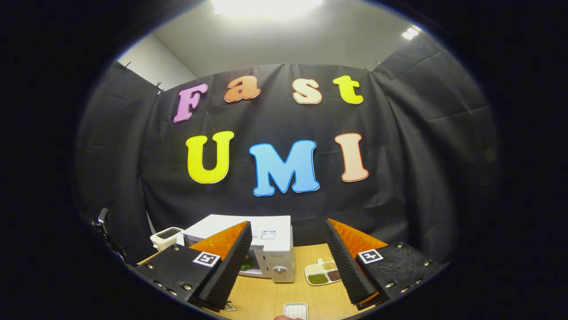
camera range to pixel (252,114): 27.9 inches
measured depth of pixel (235,122): 27.7 inches
pixel (312,91) depth from viewpoint: 28.8 inches
which nearer pixel (384,232) vs pixel (225,66): pixel (384,232)
